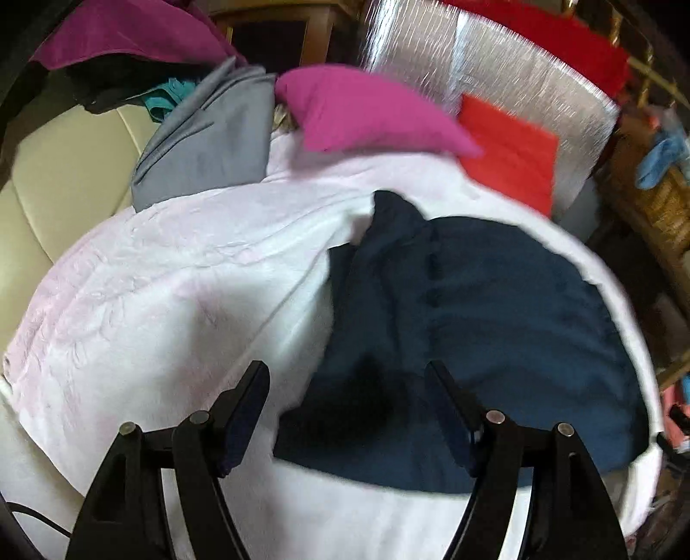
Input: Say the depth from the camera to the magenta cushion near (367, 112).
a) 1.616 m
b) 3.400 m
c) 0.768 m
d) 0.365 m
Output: d
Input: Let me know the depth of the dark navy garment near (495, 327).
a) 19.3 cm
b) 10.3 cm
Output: a
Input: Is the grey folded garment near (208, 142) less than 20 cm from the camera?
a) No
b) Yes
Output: a
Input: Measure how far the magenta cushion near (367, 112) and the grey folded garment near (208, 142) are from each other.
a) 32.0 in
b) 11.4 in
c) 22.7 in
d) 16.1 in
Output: b
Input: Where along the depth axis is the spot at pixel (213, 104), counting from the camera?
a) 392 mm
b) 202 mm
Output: a
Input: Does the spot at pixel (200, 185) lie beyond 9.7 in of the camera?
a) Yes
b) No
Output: a
